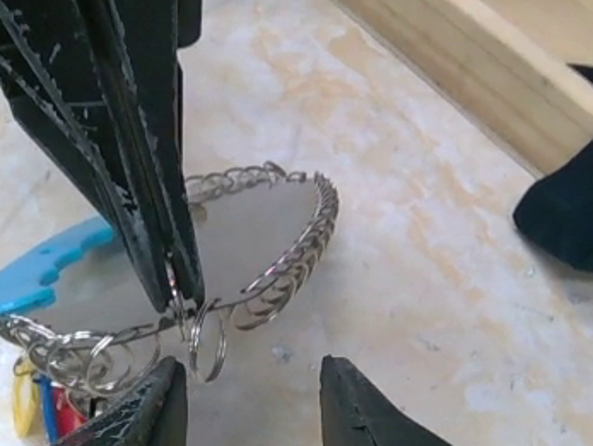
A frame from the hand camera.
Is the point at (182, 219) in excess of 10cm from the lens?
Yes
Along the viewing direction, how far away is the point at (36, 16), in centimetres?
Approximately 13.6cm.
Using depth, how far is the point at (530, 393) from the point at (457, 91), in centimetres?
roughly 17.2cm
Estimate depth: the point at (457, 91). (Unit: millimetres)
Approximately 377mm.
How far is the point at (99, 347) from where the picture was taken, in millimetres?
Somewhere near 168mm.
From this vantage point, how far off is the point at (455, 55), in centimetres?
I'd say 36.7cm.
